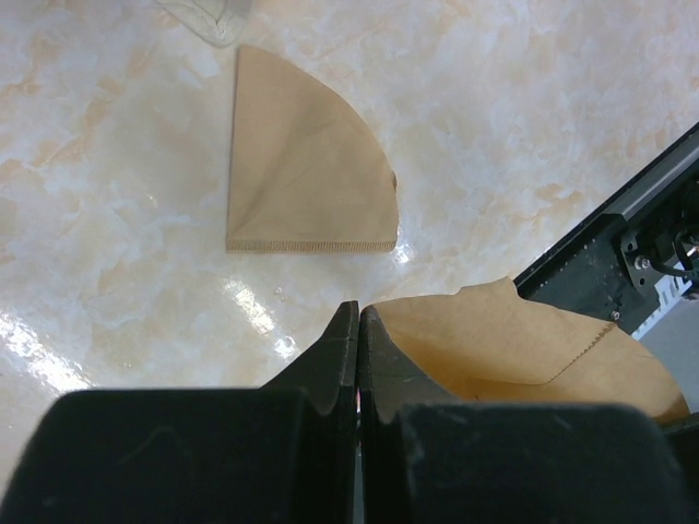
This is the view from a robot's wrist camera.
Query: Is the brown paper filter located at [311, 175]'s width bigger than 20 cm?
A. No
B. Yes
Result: A
